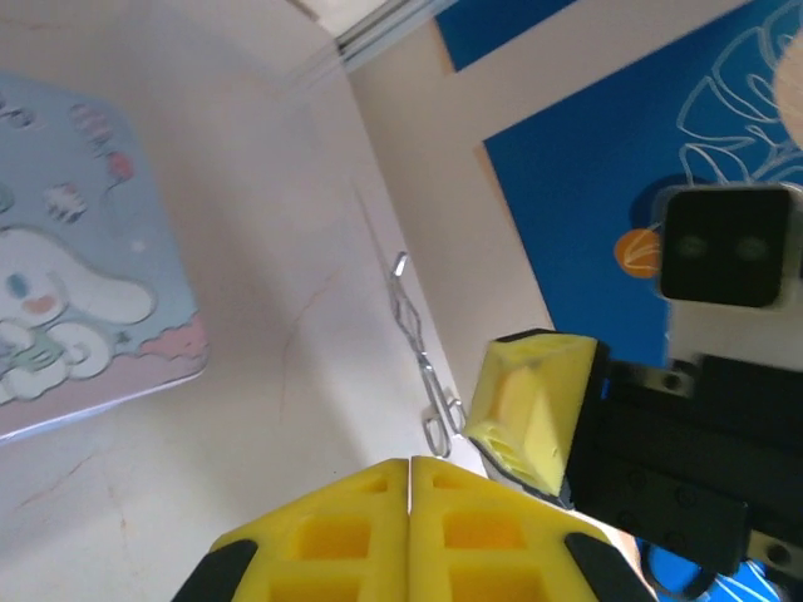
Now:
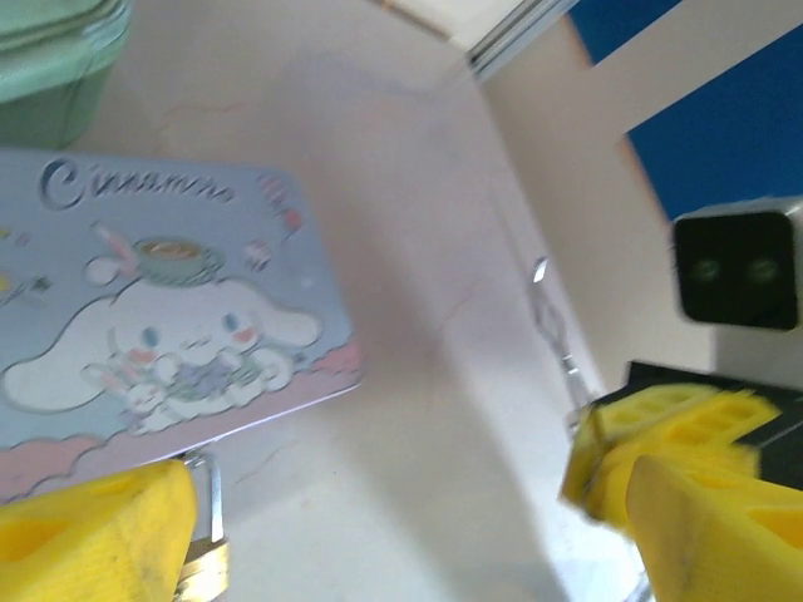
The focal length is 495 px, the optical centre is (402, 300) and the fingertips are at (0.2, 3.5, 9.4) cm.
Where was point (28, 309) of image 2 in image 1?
out of view
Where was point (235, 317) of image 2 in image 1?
[25, 280]
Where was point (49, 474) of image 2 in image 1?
out of view
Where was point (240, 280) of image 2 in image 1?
[37, 231]
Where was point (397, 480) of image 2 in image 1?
[241, 488]
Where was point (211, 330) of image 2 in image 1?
out of view
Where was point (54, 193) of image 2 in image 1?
out of view
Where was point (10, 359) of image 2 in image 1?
out of view
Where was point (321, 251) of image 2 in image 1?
[159, 210]
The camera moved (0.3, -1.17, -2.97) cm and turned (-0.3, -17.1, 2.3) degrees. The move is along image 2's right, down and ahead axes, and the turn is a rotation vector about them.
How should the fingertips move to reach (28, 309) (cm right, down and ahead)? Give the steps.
Same point in image 1: out of view, so can't triangulate
Estimated depth ≈ 16.8 cm
Right of the camera ≈ -12.9 cm
Down from the camera ≈ 0.3 cm
Offset = (right, down, depth) − fingertips = (-12.9, 0.3, 16.8) − (0.2, 3.5, 9.4) = (-13.1, -3.2, 7.4) cm
Is that point where the fingertips would close? no
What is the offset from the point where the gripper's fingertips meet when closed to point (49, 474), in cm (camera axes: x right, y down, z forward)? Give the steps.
Same point in image 1: out of view, so can't triangulate
Estimated depth ≈ 15.5 cm
Right of the camera ≈ -11.2 cm
Down from the camera ≈ 5.5 cm
Offset = (right, down, depth) − fingertips = (-11.2, 5.5, 15.5) − (0.2, 3.5, 9.4) = (-11.4, 2.0, 6.1) cm
Is that point where the fingertips would close? no
